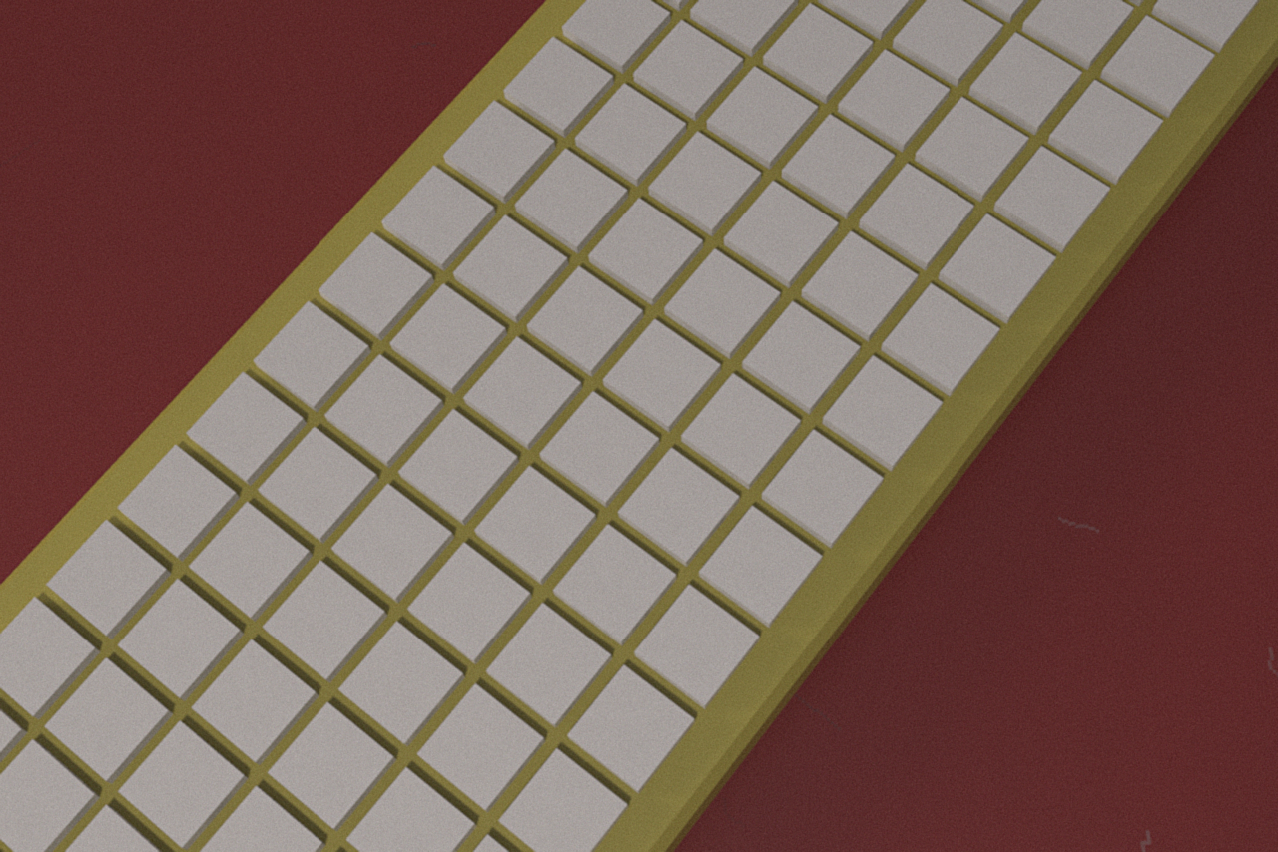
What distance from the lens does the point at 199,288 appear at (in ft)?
1.20

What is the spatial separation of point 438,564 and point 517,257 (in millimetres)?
63

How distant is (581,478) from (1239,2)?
16.7 cm

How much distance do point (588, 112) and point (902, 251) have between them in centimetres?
7.1

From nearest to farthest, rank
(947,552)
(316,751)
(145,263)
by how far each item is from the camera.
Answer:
(316,751), (947,552), (145,263)

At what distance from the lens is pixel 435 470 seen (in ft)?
1.08

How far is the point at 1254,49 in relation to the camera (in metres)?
0.36

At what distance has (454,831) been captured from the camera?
12.03 inches

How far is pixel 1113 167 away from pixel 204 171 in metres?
0.19

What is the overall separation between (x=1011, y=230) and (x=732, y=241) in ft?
0.18

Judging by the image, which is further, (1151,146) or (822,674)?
(1151,146)

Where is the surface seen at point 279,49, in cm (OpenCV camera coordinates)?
(-8.0, -8.3, 38.8)

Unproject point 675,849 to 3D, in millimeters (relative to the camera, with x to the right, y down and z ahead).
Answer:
(7, 77, 319)

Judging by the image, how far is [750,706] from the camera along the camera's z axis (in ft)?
1.03

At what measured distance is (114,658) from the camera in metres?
0.32

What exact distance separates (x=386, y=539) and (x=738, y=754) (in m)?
0.08

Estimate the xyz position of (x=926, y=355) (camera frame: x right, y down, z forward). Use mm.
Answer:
(55, -13, 333)

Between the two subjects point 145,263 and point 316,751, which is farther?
point 145,263

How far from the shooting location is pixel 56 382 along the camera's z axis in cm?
36.1

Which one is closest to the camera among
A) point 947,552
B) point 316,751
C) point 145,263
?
point 316,751

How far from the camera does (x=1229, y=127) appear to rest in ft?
1.19

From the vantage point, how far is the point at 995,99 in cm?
35.3
